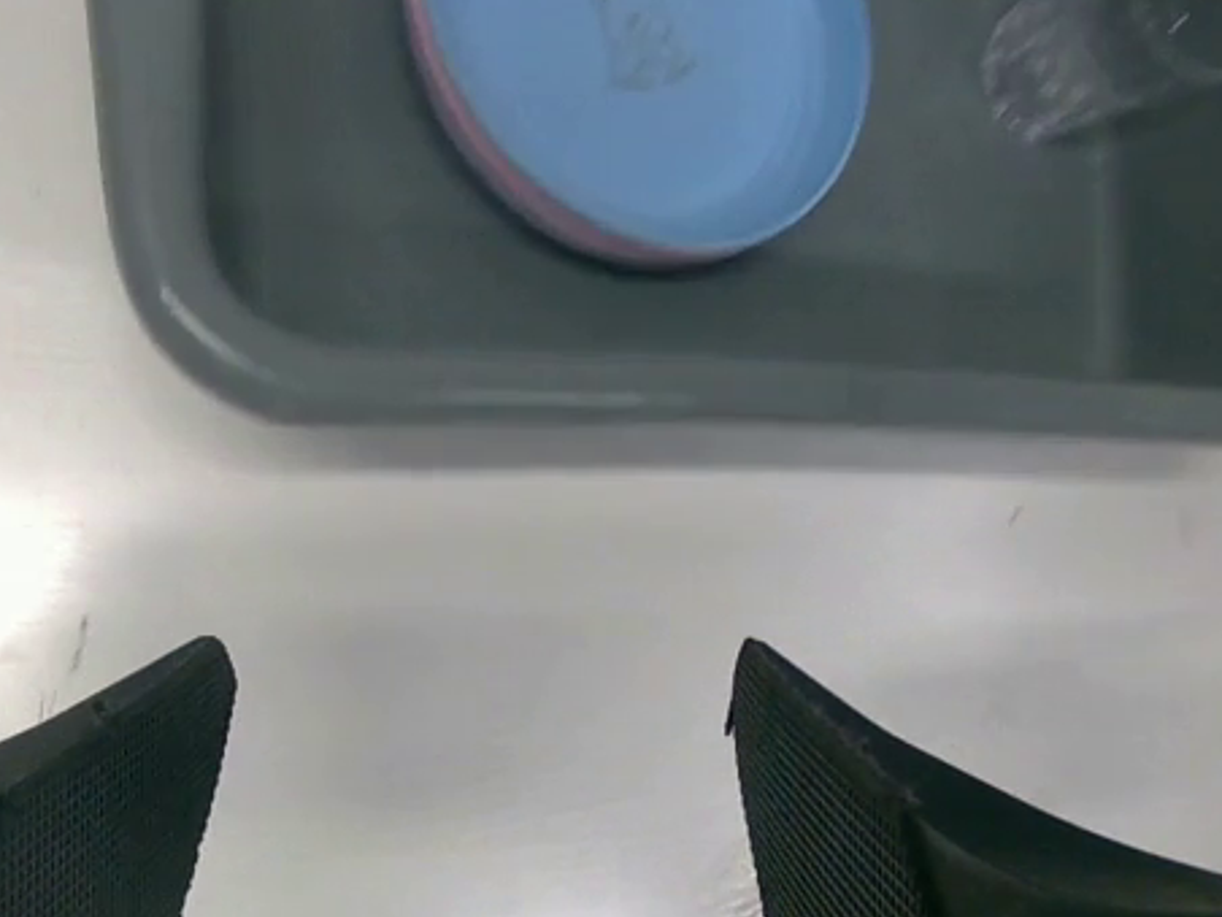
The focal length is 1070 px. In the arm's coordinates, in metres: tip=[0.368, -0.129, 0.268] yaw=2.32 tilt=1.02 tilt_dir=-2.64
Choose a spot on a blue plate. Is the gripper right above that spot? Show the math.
Blue plate: at (655, 39)
Where the gripper would land: (245, 642)
Gap right in the image ≈ 0.150 m
Gap up in the image ≈ 0.244 m
Image right, in the arm's axes = (cos(yaw), sin(yaw)) = (cos(2.32), sin(2.32)) = (-0.681, 0.732)
Image up, in the arm's axes = (-sin(yaw), cos(yaw)) = (-0.732, -0.681)
Move = gap right * image right + gap up * image up = 0.150 * (-0.681, 0.732) + 0.244 * (-0.732, -0.681) = (-0.281, -0.056) m
New position = tip + move = (0.368, -0.129) + (-0.281, -0.056) = (0.087, -0.185) m
Length of the move = sqrt((-0.281)^2 + (-0.056)^2) = 0.287 m
Lined up (within 0.02 m)? 0.287 >= 0.02, so no
